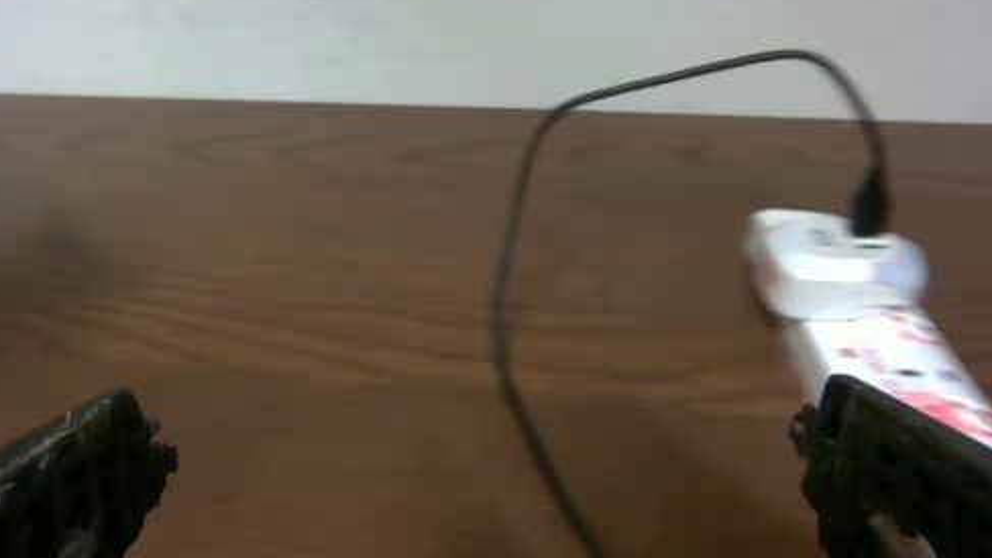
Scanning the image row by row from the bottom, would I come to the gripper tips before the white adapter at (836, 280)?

yes

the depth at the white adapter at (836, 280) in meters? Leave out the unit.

0.308

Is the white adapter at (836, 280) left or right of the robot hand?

right

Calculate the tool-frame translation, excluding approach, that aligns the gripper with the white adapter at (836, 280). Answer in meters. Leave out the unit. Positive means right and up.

0.172, -0.089

